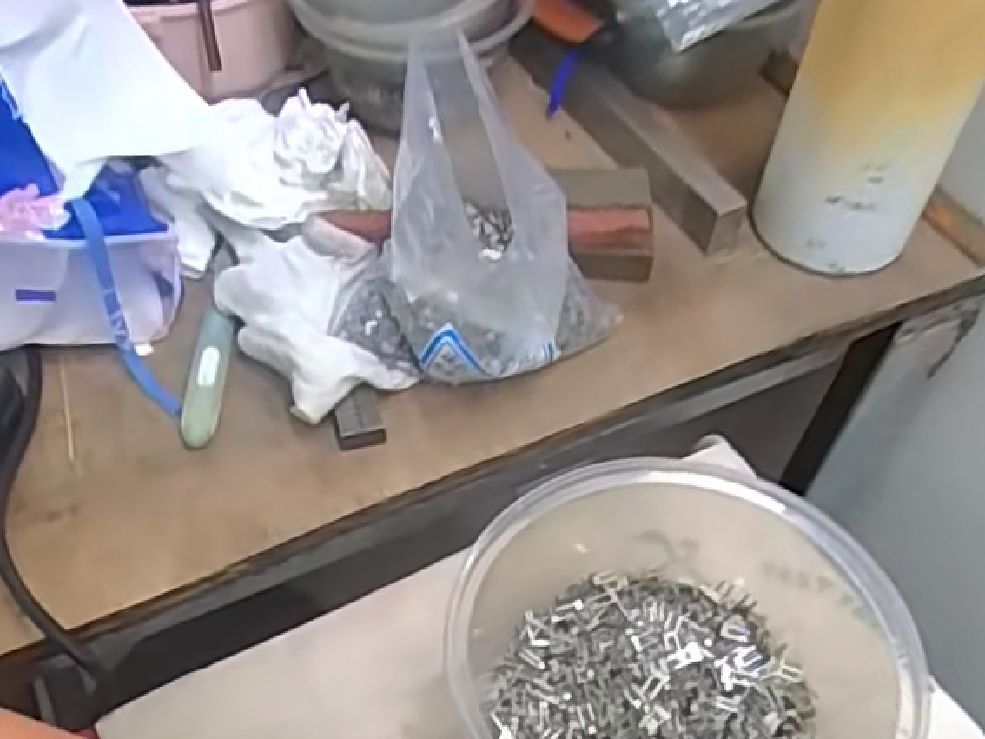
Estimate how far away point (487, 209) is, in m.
0.35
